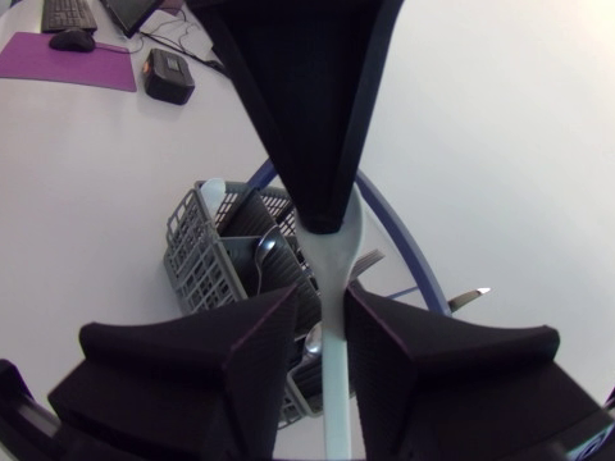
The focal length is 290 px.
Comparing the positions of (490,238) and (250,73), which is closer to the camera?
(250,73)

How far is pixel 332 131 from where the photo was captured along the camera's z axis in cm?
6.8

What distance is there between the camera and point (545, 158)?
1.636ft

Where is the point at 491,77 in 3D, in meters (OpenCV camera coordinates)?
(0.460, -0.383, 0.551)

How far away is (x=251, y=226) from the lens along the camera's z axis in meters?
0.306

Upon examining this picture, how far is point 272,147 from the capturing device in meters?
0.072

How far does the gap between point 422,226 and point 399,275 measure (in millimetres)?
148

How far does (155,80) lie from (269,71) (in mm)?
572

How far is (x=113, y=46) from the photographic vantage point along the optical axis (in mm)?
504

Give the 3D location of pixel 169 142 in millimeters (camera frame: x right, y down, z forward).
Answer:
(-241, -149, 450)

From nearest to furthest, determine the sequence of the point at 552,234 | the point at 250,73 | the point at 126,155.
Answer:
the point at 250,73 → the point at 126,155 → the point at 552,234

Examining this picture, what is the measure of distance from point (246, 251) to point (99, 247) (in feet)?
0.558

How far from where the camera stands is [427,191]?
69.1 centimetres

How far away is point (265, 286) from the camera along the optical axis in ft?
0.945

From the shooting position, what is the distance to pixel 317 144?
70mm

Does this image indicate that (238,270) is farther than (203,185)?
Yes

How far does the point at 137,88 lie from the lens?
47.6 centimetres

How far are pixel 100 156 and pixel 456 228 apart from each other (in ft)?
2.439

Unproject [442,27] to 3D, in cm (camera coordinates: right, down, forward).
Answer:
(37.0, -56.4, 60.1)

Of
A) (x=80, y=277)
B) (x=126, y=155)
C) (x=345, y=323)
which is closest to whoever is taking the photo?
(x=345, y=323)

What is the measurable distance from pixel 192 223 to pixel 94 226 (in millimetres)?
143

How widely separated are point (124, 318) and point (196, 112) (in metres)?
0.487

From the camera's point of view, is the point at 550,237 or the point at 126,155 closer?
the point at 126,155
